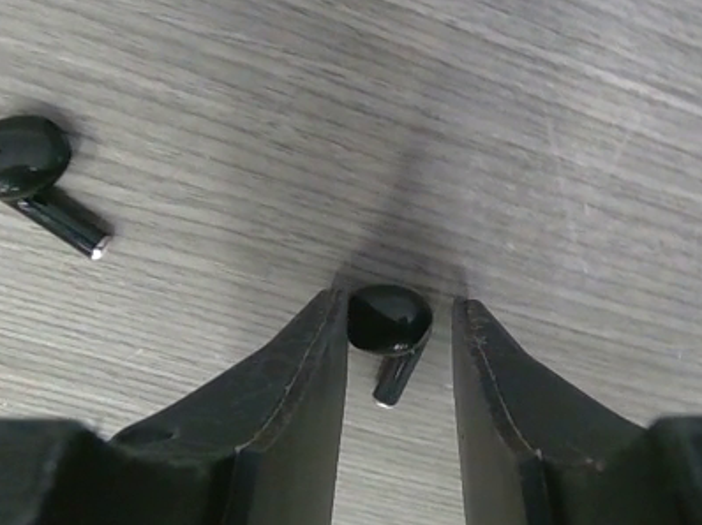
What's the distance to point <360, 233> from the camera position? Round it.
Around 14cm.

I'm trying to tell which is farther from the camera, point <665, 127> or point <83, 416>.
It's point <83, 416>.

Depth of point <39, 6> from the viewer? Round it.
I'd say 13cm.

Guess how far point <120, 317> is from the lens. Round it.
That's 15cm.

How far is point <447, 344> from me, looking through this camera? Round it.
The camera is 16cm from point <447, 344>.

I want to know how far point <674, 236> is from the camera. Round it.
Roughly 14cm from the viewpoint.

How far apart, point to point, are point <120, 317> and point <665, 127>? Round it.
Straight line: 12cm.

